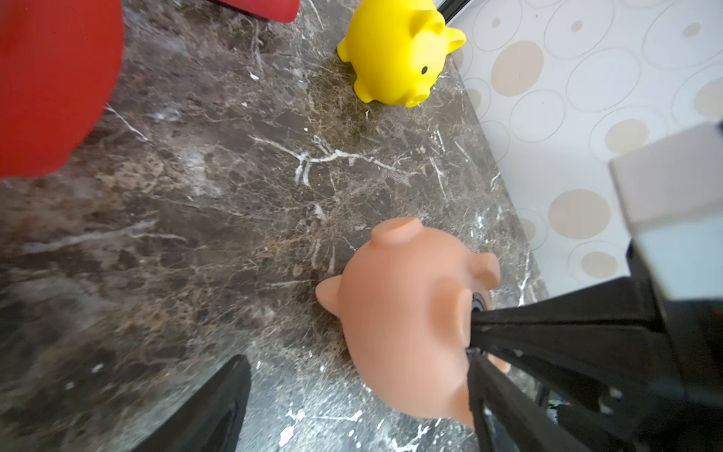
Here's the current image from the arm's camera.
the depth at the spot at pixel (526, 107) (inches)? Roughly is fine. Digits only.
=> 23
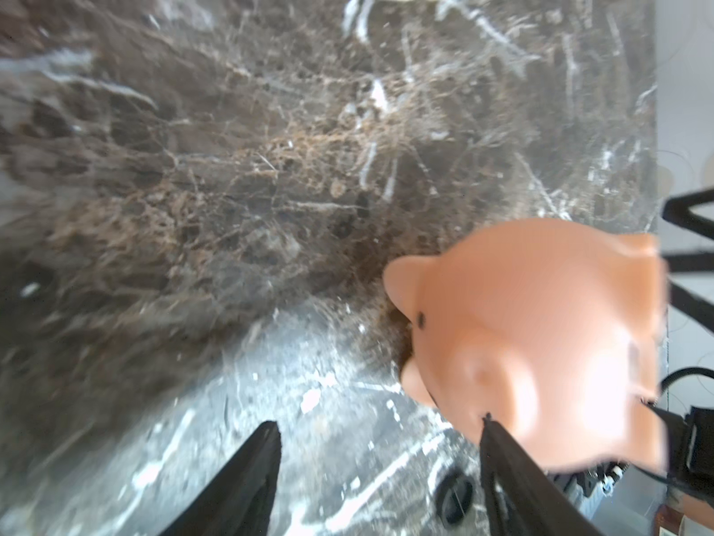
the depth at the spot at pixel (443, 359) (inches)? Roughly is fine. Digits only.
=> 5
